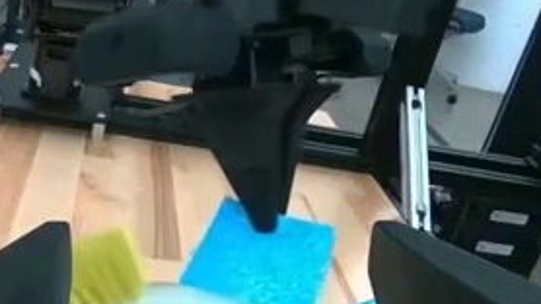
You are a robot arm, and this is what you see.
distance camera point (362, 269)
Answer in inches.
21.1 inches

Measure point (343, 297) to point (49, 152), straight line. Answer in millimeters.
293 millimeters

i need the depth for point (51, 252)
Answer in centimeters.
8.9 centimeters

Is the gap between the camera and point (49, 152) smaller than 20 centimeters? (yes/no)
No

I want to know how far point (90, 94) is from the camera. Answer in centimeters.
64.5 centimeters

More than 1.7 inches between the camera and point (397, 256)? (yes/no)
Yes

